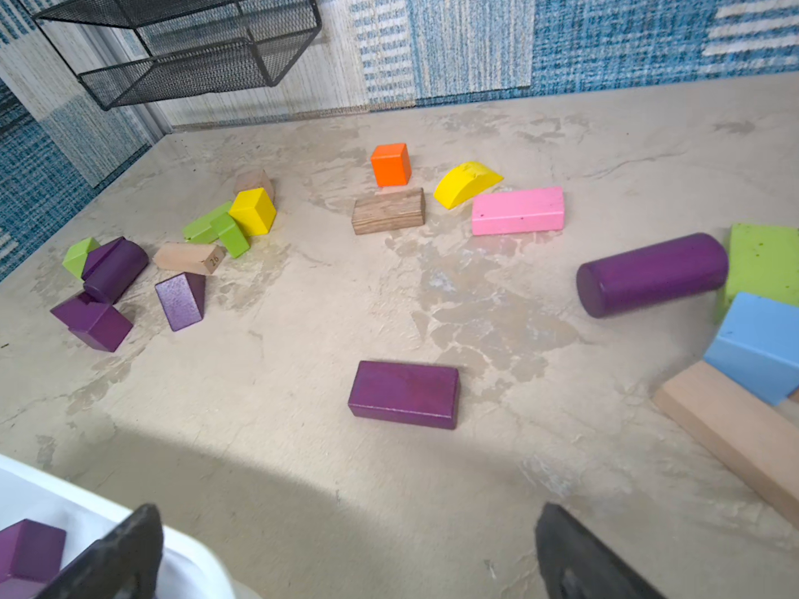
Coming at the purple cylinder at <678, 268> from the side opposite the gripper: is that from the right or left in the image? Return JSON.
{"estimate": "right"}
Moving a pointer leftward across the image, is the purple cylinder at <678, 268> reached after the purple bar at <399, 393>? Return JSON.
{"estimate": "no"}
